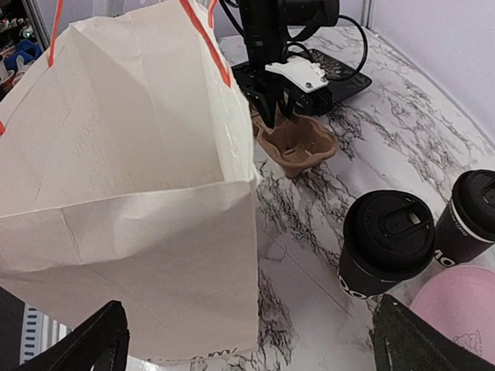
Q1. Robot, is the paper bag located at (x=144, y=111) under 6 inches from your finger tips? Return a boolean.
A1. False

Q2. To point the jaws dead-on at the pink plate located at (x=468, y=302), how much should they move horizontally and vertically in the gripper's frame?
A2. Right 10.6 inches, down 6.7 inches

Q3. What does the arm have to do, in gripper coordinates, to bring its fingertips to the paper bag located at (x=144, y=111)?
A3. Left 4.0 inches, up 0.9 inches, forward 8.2 inches

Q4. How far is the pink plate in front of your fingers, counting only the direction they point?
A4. 4.1 inches

